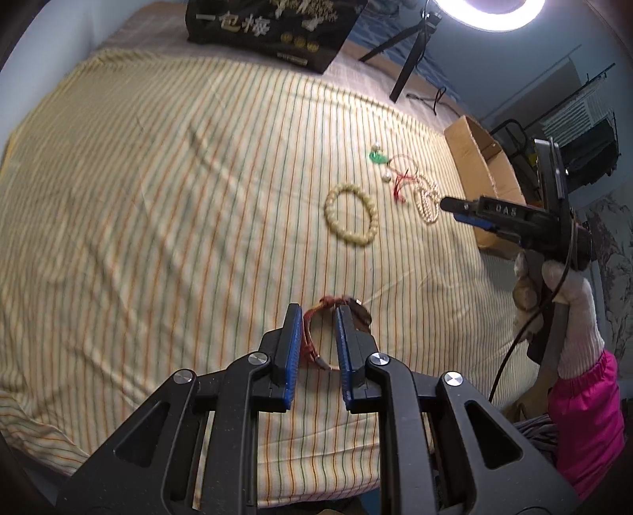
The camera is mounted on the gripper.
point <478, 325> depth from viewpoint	0.265 m.
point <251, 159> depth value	0.205 m.
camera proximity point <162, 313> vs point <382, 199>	Point <162, 313>.
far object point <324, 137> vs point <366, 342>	Point <324, 137>.
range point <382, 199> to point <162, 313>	0.233 m.
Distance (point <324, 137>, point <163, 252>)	0.200 m.
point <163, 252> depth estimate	0.151 m.
